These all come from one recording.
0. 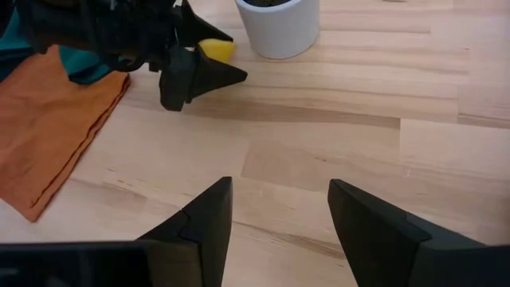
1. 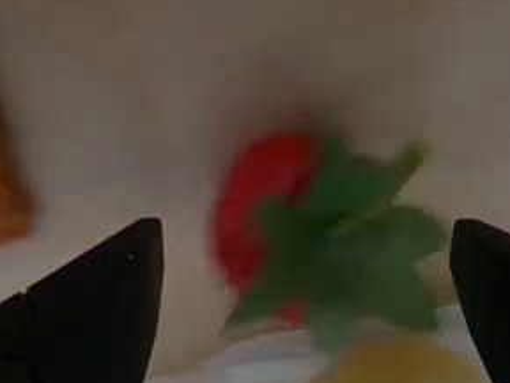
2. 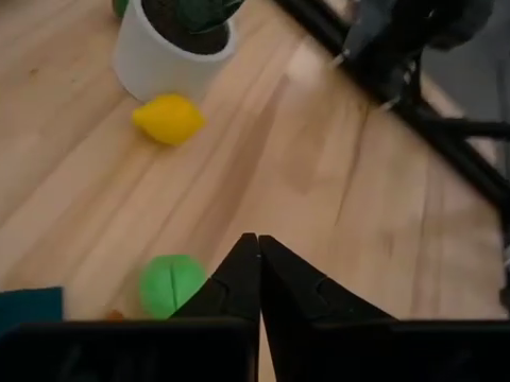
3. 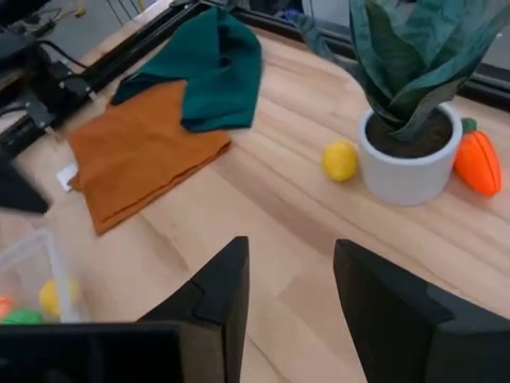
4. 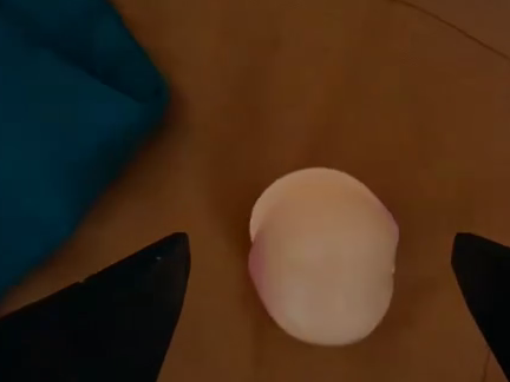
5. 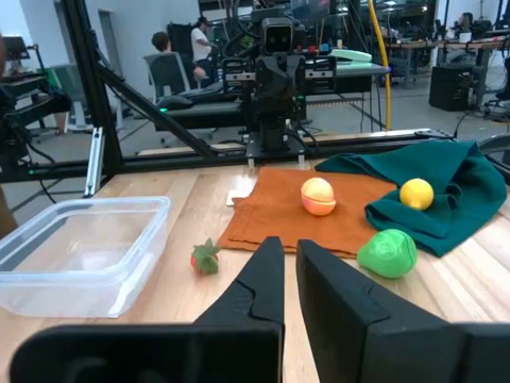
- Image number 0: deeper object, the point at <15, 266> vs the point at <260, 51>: point at <260, 51>
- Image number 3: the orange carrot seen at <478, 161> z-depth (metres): 0.344
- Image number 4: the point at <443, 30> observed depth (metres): 0.137
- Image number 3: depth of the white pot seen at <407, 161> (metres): 0.324
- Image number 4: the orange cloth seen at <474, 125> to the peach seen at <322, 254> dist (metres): 0.087
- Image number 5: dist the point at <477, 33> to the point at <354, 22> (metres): 4.572
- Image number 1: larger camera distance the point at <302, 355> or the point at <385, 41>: point at <302, 355>
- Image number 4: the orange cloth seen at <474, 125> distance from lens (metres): 0.145
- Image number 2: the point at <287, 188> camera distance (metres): 0.379
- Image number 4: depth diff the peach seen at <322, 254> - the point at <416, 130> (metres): -0.029
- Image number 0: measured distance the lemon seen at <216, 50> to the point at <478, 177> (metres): 0.310
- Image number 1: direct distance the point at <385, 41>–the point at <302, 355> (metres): 0.096
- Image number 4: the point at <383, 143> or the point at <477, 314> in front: point at <477, 314>
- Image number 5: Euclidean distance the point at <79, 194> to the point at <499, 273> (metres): 0.713
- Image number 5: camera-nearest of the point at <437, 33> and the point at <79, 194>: point at <79, 194>
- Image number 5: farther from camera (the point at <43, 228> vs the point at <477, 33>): point at <477, 33>
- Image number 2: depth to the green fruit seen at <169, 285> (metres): 0.221
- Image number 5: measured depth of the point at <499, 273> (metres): 0.362
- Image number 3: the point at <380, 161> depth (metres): 0.336
